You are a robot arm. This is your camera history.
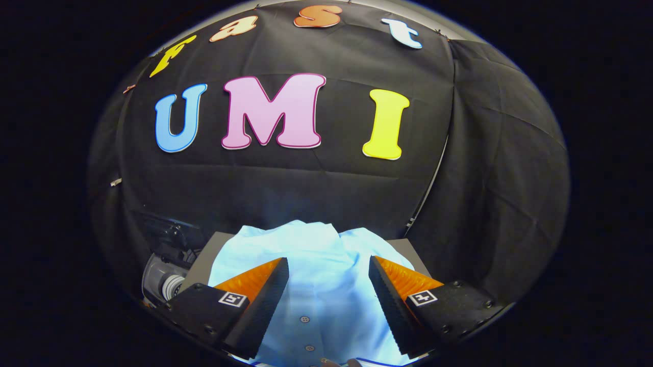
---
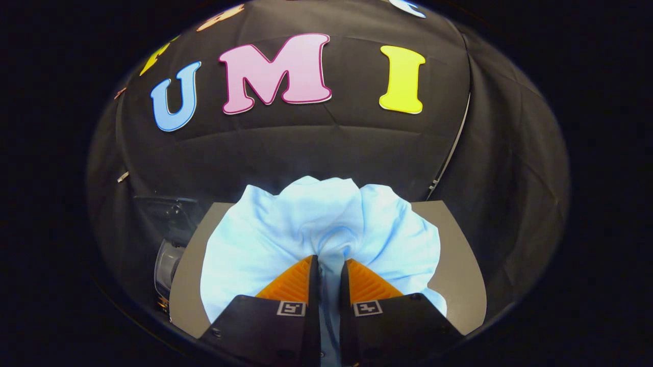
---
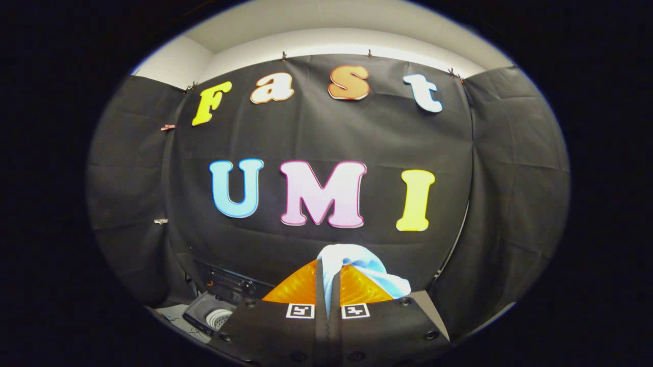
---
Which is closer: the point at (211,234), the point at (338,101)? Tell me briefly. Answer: Looks like the point at (338,101).
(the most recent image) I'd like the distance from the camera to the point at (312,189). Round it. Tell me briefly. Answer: Around 69 centimetres.
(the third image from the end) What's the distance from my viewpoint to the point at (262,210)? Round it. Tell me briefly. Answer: I'd say 63 centimetres.
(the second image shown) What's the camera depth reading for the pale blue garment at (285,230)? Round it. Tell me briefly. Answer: 16 centimetres.
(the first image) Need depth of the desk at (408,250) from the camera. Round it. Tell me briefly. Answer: The depth is 26 centimetres.
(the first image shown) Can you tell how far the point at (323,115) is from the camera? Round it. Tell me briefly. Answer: Roughly 49 centimetres from the viewpoint.
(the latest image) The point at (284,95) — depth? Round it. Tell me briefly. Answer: I'd estimate 66 centimetres.
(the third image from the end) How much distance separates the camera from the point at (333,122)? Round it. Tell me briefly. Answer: Somewhere near 51 centimetres.
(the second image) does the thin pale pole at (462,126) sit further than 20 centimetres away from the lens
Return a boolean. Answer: true
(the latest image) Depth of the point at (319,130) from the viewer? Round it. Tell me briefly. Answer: Approximately 66 centimetres.
